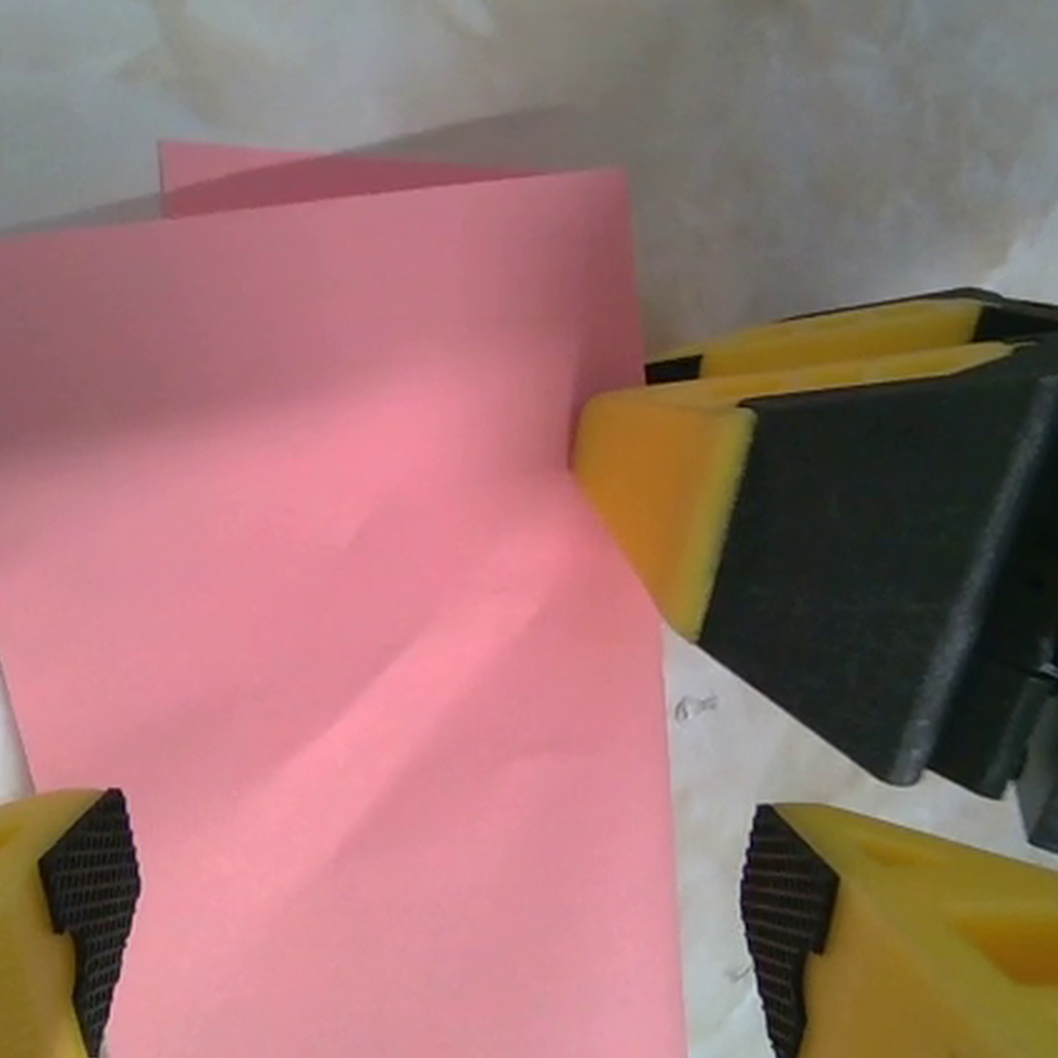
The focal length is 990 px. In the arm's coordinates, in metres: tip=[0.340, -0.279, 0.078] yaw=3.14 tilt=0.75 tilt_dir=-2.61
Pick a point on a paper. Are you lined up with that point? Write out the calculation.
Paper: pixel (313, 604)
Spot straight below the gripper: (177, 688)
Offset right in the image ≈ 0.022 m
Offset up in the image ≈ 0.010 m
Image right, in the arm's axes = (cos(yaw), sin(yaw)) = (cos(3.14), sin(3.14)) = (-1.000, 0.002)
Image up, in the arm's axes = (-sin(yaw), cos(yaw)) = (-0.002, -1.000)
Move = offset right * image right + offset up * image up = 0.022 * (-1.000, 0.002) + 0.010 * (-0.002, -1.000) = (-0.022, -0.010) m
New position = tip + move = (0.340, -0.279) + (-0.022, -0.010) = (0.318, -0.289) m
Distance to move = sqrt((-0.022)^2 + (-0.010)^2) = 0.024 m
Lined up (within 0.02 m)? 0.024 >= 0.02, so no
